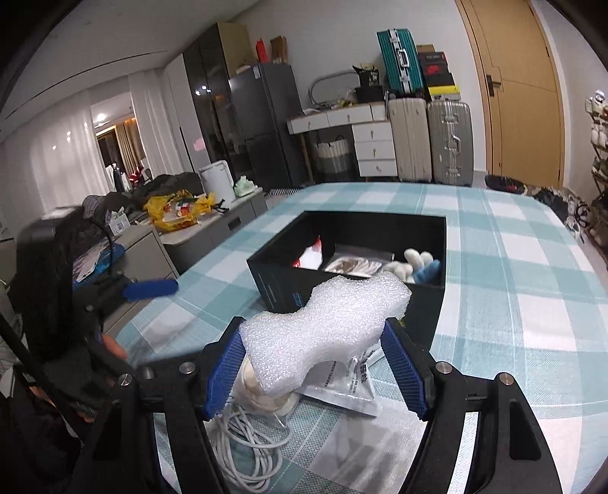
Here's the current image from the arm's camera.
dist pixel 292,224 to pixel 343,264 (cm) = 7.6
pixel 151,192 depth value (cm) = 158.8
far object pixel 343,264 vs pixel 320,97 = pixel 320,97
